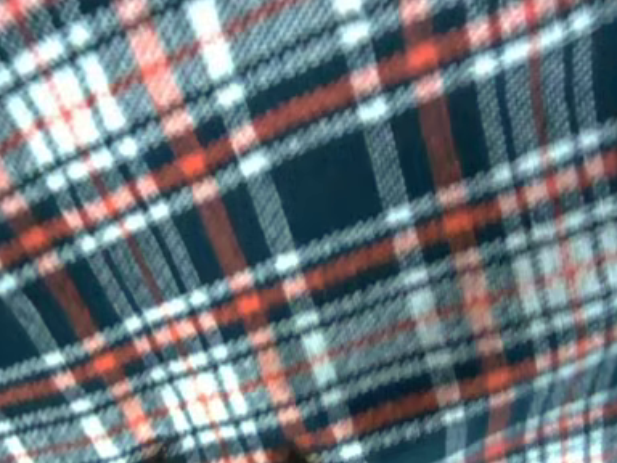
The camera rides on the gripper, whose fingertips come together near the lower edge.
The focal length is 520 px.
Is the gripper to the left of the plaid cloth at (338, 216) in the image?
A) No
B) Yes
B) Yes
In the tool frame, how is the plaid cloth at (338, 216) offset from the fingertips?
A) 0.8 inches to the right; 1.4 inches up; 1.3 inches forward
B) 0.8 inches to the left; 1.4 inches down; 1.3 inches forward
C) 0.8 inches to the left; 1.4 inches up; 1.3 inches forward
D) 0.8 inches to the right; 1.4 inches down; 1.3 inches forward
A) 0.8 inches to the right; 1.4 inches up; 1.3 inches forward
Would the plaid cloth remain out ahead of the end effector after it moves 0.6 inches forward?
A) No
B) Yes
B) Yes
